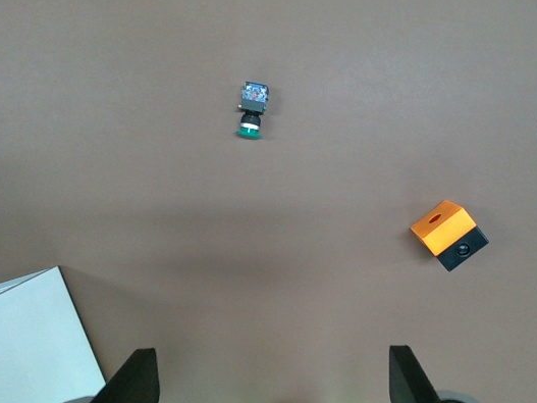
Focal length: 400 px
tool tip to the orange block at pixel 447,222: 44.3 cm
